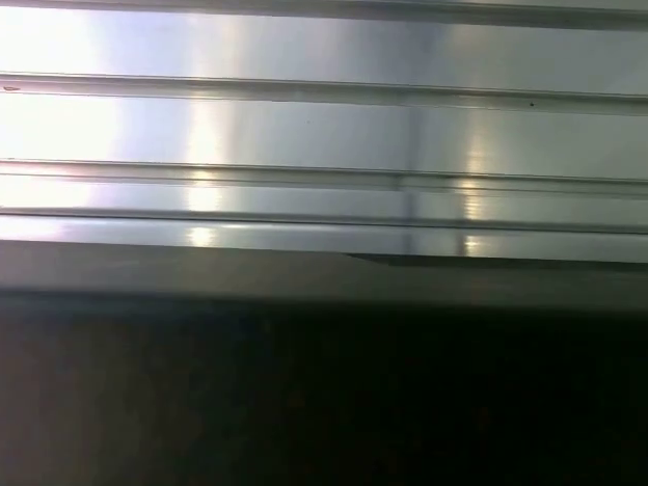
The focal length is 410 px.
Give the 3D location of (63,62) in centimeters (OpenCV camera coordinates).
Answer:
(-12.2, -8.4, 19.0)

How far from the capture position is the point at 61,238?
0.637ft

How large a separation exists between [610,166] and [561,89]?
0.044 m

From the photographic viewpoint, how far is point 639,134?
198 millimetres

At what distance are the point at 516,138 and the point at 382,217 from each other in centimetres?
7.5

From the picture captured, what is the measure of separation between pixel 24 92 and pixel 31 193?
0.154ft

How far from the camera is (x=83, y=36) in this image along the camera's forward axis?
7.48 inches

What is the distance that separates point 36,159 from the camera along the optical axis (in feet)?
0.626

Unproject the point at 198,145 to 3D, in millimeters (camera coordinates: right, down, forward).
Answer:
(-59, -46, 194)

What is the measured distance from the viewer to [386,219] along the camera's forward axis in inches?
7.84

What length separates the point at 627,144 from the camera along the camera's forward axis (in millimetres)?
198

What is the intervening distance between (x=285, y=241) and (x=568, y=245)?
13.9cm

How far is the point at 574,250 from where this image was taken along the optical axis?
7.93 inches

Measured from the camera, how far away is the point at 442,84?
19.5cm

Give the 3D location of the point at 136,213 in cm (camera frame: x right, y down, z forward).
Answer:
(-8.9, -1.4, 19.4)

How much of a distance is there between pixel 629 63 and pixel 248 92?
18.3cm

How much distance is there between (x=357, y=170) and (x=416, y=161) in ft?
0.094

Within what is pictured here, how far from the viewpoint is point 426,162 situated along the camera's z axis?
197mm
